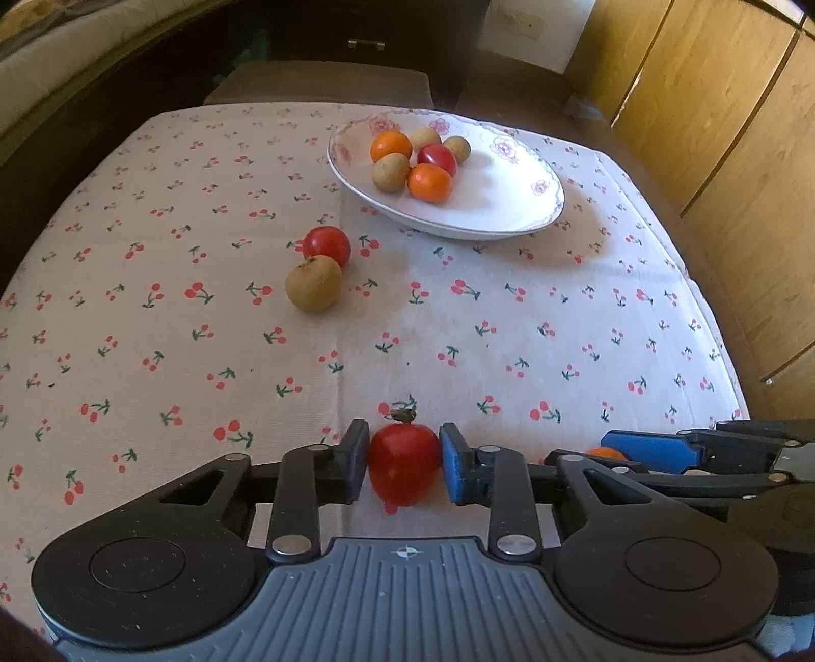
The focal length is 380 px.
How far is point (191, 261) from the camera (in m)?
0.206
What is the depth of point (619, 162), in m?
0.876
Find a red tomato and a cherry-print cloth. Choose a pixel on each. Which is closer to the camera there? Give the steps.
Red tomato: pixel (324, 240), depth ≈ 20.4 cm
Cherry-print cloth: pixel (157, 348), depth ≈ 17.2 cm
Comparison: 17.2 < 20.4
Closer to the camera: cherry-print cloth
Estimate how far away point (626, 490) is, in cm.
7.5
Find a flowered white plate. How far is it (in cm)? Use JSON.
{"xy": [508, 191], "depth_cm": 29.4}
